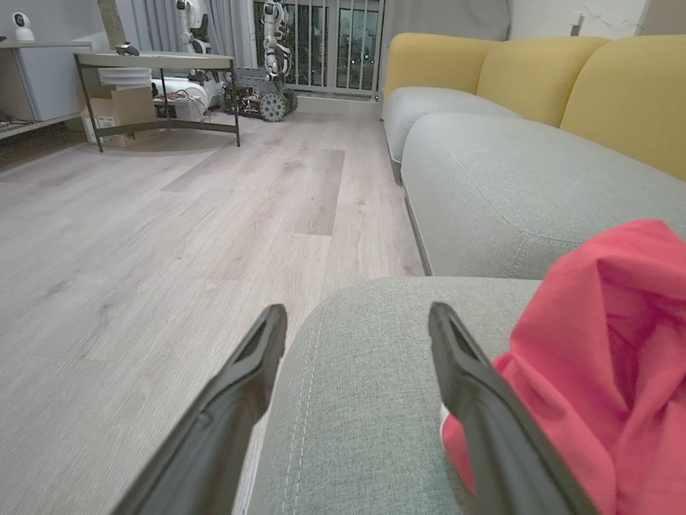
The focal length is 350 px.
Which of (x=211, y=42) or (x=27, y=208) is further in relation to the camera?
(x=211, y=42)

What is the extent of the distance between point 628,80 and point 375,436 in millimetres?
1363

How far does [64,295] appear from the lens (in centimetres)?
88.3

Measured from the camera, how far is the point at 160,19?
2.966 m

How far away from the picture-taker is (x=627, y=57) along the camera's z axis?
107.4 cm

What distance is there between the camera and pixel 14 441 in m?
0.556

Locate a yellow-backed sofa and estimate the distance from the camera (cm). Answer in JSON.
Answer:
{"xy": [683, 115], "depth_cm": 83.6}

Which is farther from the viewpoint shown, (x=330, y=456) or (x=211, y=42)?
(x=211, y=42)

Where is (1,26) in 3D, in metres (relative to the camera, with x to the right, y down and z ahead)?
(-1.781, -1.209, 1.828)

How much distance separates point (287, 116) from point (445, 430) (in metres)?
3.378

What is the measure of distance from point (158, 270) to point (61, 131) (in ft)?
6.603

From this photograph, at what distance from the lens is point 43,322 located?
79.7cm

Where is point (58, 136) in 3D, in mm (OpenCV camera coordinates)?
(-1752, -742, 2220)

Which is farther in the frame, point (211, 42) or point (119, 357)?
point (211, 42)

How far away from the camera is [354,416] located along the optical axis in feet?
0.744

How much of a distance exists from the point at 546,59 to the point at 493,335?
1733mm

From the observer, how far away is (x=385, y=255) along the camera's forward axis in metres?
1.115

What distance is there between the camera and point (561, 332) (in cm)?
15.6
